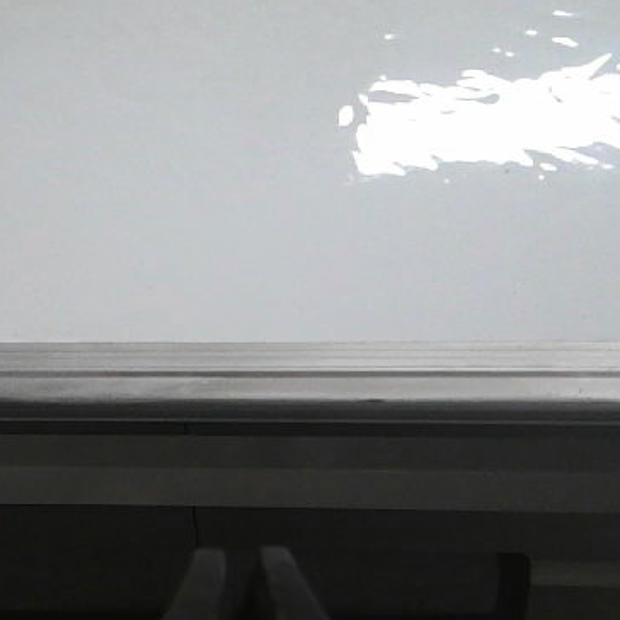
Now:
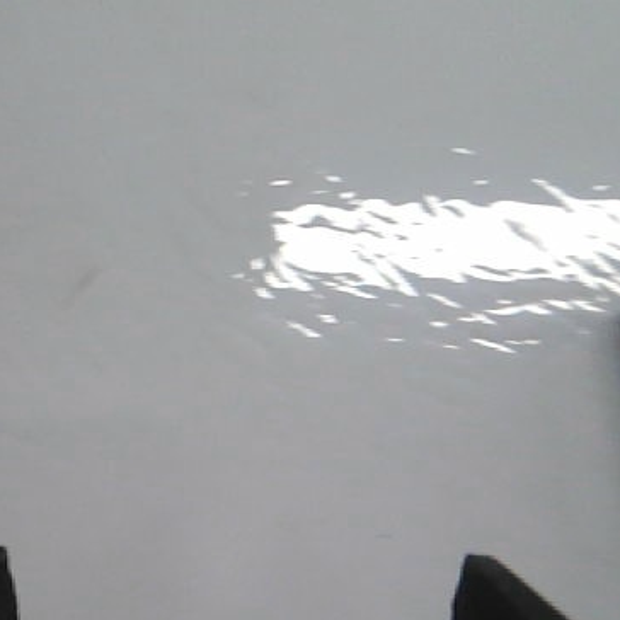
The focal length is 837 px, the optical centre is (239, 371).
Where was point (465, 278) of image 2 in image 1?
out of view
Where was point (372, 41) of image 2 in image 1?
out of view
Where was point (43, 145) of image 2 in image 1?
out of view
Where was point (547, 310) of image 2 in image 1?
out of view
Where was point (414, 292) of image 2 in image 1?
out of view
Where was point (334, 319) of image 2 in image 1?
out of view
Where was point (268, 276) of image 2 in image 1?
out of view
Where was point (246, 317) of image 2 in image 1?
out of view
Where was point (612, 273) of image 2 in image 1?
out of view
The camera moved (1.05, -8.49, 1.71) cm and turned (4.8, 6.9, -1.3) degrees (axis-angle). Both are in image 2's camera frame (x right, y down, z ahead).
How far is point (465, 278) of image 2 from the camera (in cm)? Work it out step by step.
In image 1: out of view, so can't triangulate
Depth by eye ≈ 26.7 cm
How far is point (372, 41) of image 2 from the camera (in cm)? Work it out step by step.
In image 1: out of view, so can't triangulate
Depth by eye ≈ 28.5 cm
